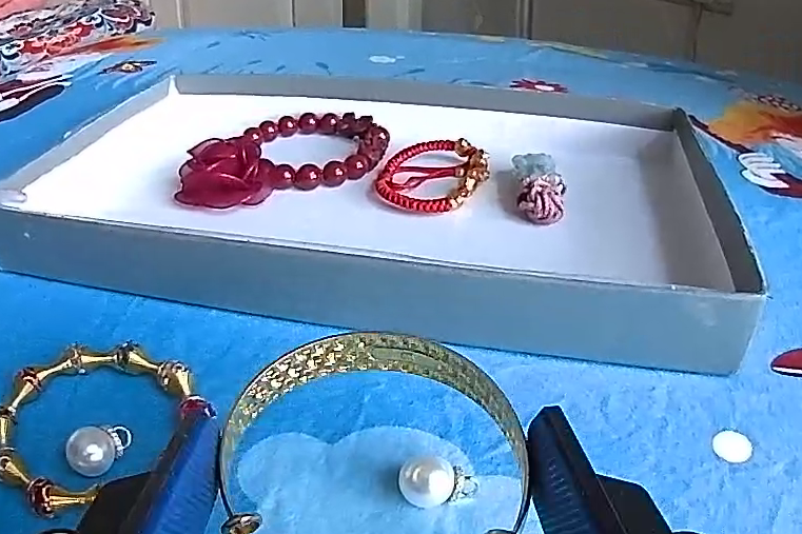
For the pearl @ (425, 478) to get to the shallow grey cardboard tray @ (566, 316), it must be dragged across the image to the right.
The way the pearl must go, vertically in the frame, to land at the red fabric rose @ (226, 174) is up.
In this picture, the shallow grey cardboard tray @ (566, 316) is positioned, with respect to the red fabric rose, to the right.
